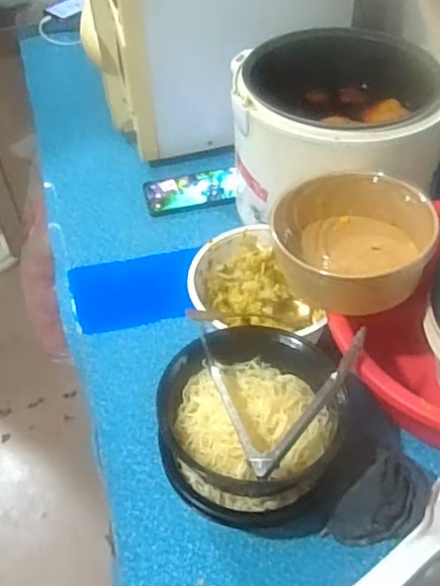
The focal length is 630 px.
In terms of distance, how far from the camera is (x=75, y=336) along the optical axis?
2.524ft

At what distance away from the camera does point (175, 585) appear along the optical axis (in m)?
0.577

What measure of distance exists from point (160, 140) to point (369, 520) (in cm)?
61.8

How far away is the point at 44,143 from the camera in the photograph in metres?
1.049

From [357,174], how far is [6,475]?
1.144 meters

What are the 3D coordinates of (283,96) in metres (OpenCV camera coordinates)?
(0.085, -0.267, 0.838)

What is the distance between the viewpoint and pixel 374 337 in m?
0.728

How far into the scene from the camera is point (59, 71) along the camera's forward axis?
123.5 cm

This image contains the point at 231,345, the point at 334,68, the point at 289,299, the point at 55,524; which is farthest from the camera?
the point at 55,524

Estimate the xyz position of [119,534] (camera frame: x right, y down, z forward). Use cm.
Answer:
(-9.4, 22.3, 60.6)

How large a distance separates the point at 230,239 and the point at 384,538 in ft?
1.168

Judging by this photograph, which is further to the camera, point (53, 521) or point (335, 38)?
point (53, 521)

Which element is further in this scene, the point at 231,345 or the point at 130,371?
the point at 130,371

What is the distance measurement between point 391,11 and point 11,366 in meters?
1.213

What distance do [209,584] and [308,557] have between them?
92 millimetres

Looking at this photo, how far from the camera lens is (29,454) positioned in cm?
150.8

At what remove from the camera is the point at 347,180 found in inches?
27.13

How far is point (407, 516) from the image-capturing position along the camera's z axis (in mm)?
576

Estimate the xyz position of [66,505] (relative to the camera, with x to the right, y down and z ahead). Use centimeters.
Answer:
(-33.0, 45.5, 140.3)

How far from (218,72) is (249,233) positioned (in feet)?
1.005

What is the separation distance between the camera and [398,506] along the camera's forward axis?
1.857ft

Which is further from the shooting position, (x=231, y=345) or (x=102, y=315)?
(x=102, y=315)

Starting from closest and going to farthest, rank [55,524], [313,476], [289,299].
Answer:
[313,476] → [289,299] → [55,524]
